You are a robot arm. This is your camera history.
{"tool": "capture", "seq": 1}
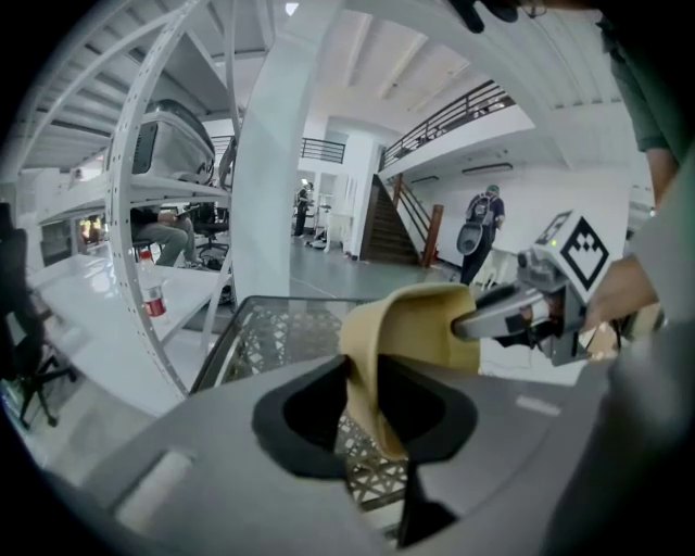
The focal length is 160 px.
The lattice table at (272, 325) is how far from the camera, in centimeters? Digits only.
42
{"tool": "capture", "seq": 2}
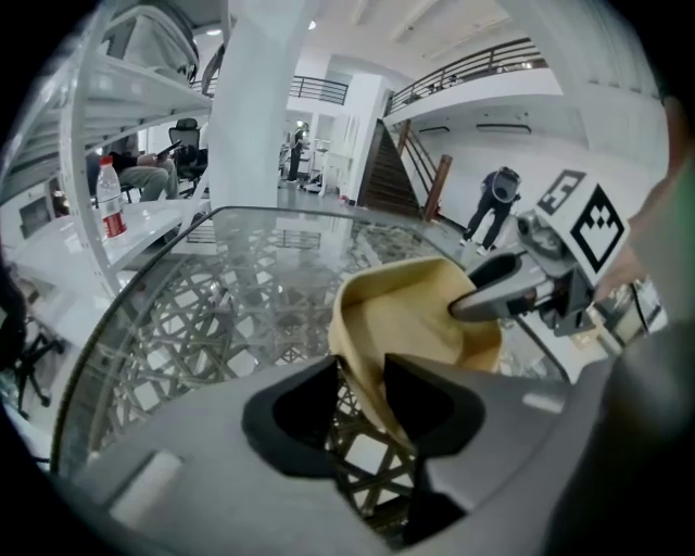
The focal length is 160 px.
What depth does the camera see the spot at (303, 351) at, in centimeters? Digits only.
15
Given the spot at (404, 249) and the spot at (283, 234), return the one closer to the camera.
spot at (283, 234)
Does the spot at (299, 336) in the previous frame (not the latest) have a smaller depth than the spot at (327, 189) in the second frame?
yep
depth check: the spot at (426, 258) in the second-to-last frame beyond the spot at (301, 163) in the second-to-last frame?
nope
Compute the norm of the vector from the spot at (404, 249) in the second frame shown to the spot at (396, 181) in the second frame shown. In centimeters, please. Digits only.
337
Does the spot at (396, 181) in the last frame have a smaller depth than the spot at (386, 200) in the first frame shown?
yep
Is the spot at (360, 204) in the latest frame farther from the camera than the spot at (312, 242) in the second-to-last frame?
nope
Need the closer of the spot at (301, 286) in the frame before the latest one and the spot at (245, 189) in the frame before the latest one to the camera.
spot at (245, 189) in the frame before the latest one
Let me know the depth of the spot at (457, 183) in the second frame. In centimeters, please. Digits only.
329
